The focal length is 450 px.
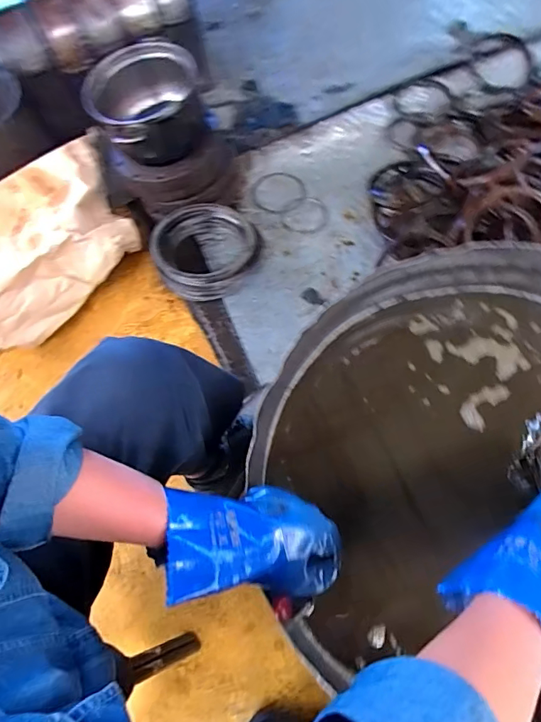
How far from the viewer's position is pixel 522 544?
0.355 metres

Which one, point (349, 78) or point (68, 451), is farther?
point (349, 78)

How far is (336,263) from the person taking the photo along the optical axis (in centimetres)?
102.2

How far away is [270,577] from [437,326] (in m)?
0.389

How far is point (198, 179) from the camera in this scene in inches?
39.82

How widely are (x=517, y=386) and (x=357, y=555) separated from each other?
0.335m

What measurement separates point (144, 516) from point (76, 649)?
0.119m

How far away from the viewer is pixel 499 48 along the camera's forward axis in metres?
1.209

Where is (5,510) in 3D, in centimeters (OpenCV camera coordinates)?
(-18.9, 10.9, 33.8)

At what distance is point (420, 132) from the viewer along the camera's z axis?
3.684 ft

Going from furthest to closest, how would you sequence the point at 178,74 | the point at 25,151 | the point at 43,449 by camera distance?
1. the point at 25,151
2. the point at 178,74
3. the point at 43,449

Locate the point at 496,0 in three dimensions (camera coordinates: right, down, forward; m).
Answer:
(0.700, -1.100, 1.390)

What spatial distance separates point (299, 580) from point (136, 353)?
0.280 metres

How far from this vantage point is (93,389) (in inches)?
18.05

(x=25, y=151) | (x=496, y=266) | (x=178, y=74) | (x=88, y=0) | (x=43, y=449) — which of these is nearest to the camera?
(x=43, y=449)

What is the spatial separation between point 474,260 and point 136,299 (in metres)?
0.788

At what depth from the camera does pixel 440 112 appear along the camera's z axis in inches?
43.90

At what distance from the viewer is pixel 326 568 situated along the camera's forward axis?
0.457 metres

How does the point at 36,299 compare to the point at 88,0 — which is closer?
the point at 36,299

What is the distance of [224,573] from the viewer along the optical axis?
0.382m

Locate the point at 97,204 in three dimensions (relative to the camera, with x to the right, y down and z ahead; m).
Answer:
(-0.431, -0.391, 1.210)

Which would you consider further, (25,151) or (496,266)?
(25,151)

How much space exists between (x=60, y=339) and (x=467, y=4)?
1561 mm
